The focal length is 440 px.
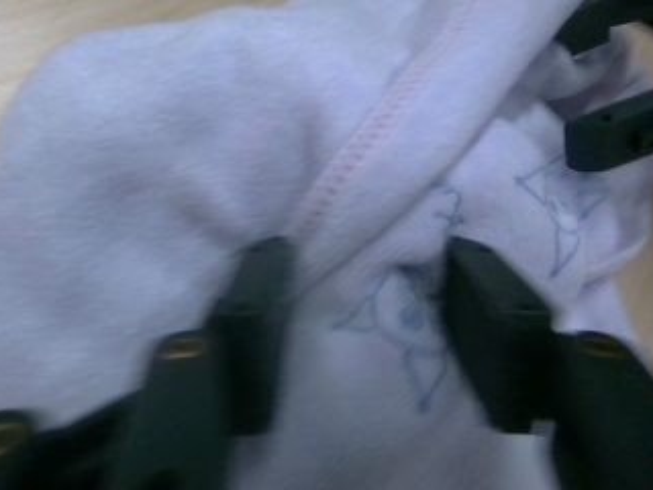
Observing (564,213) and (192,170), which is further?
(564,213)

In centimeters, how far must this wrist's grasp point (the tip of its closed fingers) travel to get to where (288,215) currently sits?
2.6

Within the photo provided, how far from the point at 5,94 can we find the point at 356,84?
13.3 centimetres

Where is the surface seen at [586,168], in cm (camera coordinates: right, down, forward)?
(9.1, -2.7, 15.4)

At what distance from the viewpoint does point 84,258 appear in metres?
0.101

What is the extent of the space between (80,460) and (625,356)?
8.2 cm

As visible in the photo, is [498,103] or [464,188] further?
[498,103]

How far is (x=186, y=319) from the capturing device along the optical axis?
101 millimetres

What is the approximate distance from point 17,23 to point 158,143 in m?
0.133

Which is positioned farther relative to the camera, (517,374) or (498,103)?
(498,103)

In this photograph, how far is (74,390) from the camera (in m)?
0.092

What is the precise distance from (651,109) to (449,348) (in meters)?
0.096

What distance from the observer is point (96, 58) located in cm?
12.1

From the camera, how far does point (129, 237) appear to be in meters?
0.106

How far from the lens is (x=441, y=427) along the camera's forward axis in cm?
9.4

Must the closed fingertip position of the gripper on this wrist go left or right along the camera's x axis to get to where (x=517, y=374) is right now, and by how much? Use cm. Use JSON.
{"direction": "right", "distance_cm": 2.2}

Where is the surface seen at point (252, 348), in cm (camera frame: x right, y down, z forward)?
(-1.3, 1.7, 7.4)

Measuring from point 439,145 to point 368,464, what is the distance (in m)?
0.085

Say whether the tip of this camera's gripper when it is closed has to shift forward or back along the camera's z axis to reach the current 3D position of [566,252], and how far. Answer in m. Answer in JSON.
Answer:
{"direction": "forward", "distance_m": 0.026}

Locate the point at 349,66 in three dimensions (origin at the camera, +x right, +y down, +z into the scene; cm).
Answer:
(0.7, -5.5, 13.6)

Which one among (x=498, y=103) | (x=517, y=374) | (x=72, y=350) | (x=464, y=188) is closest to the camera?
(x=517, y=374)

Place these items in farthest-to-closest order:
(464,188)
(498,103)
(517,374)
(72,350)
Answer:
1. (498,103)
2. (464,188)
3. (72,350)
4. (517,374)

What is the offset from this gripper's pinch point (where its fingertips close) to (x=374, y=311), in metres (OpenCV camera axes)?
(0.002, 0.008, -0.011)

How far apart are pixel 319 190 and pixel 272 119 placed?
2.6cm

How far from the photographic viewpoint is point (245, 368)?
75 millimetres

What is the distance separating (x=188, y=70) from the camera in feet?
0.388

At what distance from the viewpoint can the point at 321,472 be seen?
88 millimetres
